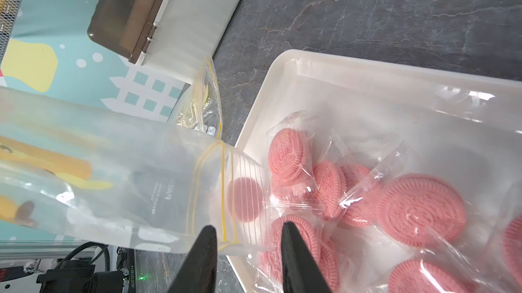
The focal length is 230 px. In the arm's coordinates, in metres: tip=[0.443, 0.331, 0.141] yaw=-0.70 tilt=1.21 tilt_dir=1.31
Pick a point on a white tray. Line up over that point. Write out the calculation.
White tray: at (491, 128)
Where the gripper would land: (368, 251)
Offset right in the image ≈ 0.089 m
Offset up in the image ≈ 0.058 m
Image right, in the arm's axes = (cos(yaw), sin(yaw)) = (cos(-0.70), sin(-0.70)) = (0.765, -0.644)
Image up, in the arm's axes = (-sin(yaw), cos(yaw)) = (0.644, 0.765)
Move = offset right * image right + offset up * image up = 0.089 * (0.765, -0.644) + 0.058 * (0.644, 0.765) = (0.105, -0.013) m
Target = tip + move = (0.443, 0.331) + (0.105, -0.013) = (0.548, 0.318) m
Distance to move = sqrt(0.105^2 + (-0.013)^2) = 0.106 m
Lined up before moving (within 0.02 m)? 0.106 >= 0.02, so no
